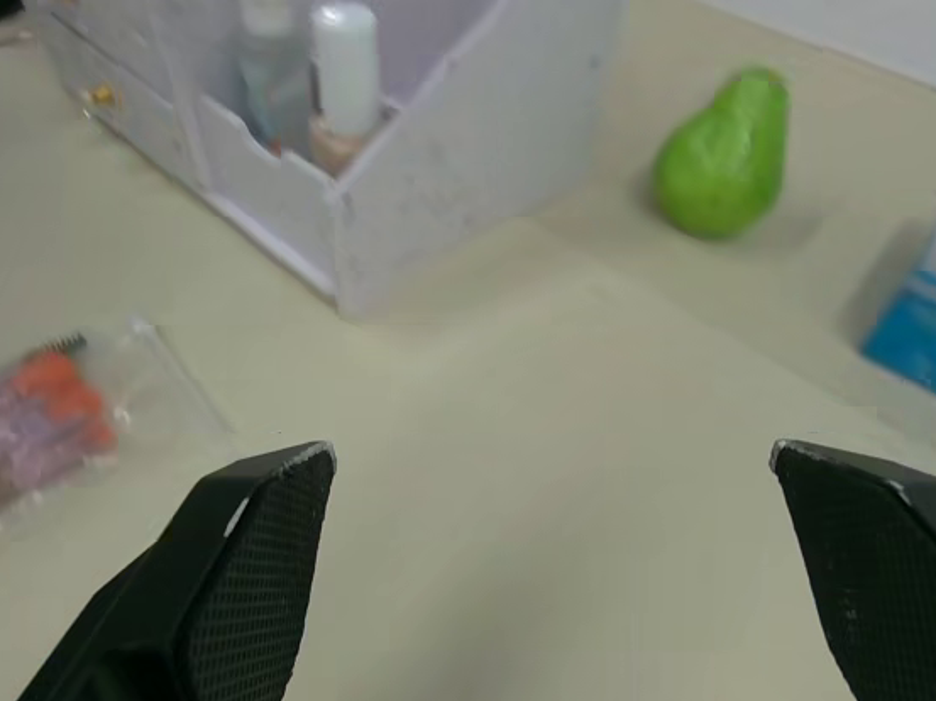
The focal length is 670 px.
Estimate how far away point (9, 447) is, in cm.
25.1
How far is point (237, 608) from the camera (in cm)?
6.7
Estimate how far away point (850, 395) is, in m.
0.31
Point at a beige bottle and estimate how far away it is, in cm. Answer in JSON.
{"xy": [346, 126], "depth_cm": 26.8}
